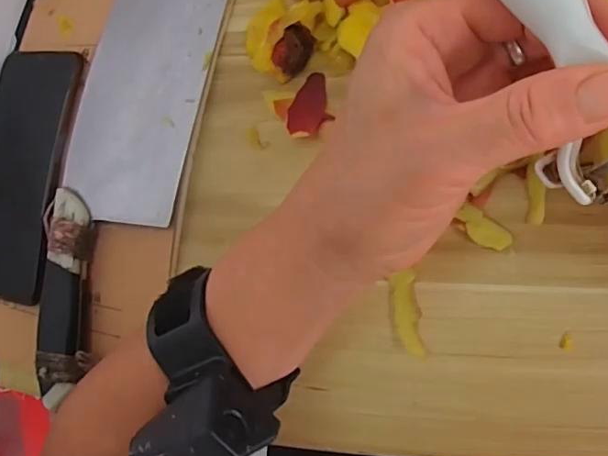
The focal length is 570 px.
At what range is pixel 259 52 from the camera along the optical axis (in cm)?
30.0

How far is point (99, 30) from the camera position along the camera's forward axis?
1.177 feet

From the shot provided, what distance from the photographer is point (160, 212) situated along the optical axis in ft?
1.024

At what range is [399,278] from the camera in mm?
280

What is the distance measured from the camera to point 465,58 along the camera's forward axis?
178mm

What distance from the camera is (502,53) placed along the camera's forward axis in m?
0.190

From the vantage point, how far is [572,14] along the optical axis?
139 mm

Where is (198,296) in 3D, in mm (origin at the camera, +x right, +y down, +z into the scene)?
(-44, 26, 224)

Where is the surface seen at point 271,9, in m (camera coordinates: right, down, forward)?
(-0.026, -0.128, 0.321)

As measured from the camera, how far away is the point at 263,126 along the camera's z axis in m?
0.313

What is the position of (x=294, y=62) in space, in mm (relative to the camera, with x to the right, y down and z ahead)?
(-9, -89, 301)

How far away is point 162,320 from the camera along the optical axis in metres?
0.231

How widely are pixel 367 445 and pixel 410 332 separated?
6.4 centimetres
